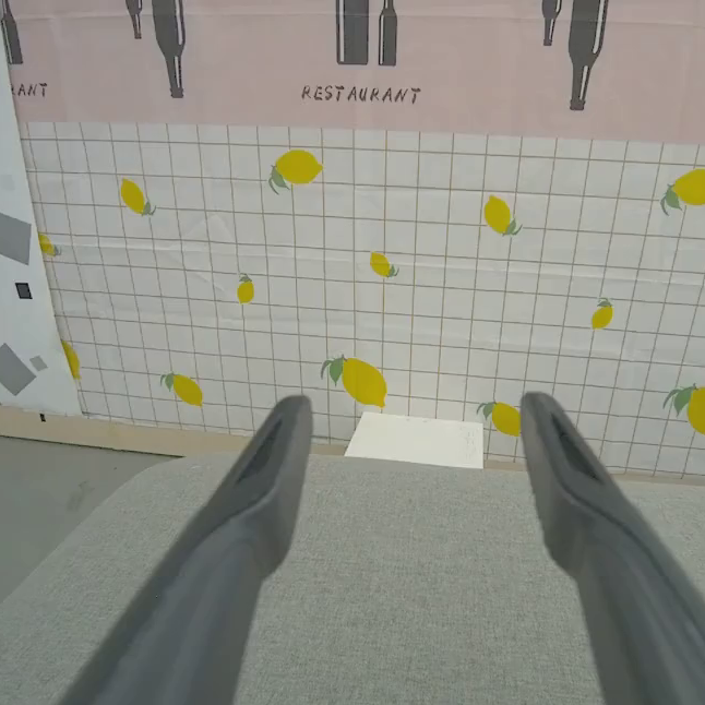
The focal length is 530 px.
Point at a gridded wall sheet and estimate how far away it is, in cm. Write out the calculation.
Position in the image: (505, 265)
Edge pixels: (410, 413), (430, 133)
Span in the image = sqrt((430 - 410)**2 + (413 - 133)**2) = 281 px
Actual span ~ 46.6 cm
Distance from the camera = focal length * actual span / span in the image = 530 * 46.6 / 281 = 87.9 cm
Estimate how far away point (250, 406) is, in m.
1.019
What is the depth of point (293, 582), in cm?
31.6
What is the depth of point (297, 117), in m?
0.797
